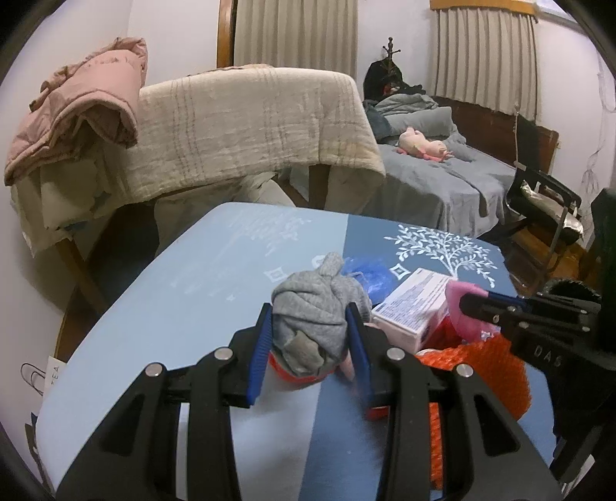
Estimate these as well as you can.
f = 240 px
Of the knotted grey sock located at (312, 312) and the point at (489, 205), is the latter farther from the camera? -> Yes.
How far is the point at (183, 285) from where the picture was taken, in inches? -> 10.9
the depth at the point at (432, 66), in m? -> 2.087
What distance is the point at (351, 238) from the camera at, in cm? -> 37.0
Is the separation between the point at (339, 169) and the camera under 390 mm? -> No.
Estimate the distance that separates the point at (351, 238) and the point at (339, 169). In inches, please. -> 13.9
